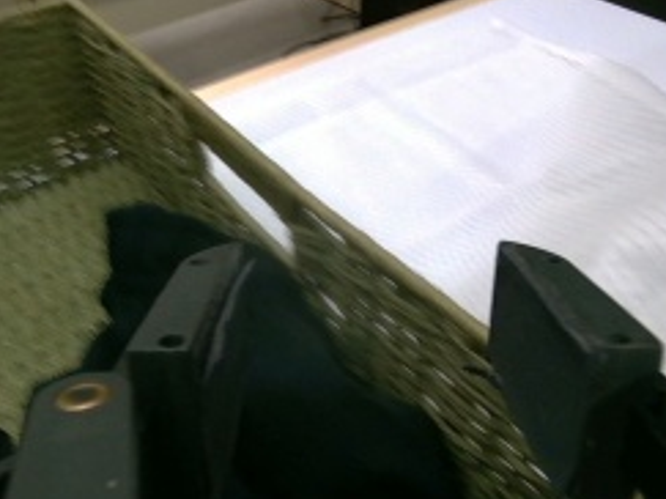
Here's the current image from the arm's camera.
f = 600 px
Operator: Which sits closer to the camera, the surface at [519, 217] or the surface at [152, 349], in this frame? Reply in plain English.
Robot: The surface at [152, 349] is nearer.
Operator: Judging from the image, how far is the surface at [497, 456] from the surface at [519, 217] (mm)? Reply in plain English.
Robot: 227 mm
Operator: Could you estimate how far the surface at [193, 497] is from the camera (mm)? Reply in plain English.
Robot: Roughly 76 mm from the viewpoint.
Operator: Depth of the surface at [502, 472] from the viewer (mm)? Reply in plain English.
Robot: I'd estimate 197 mm.
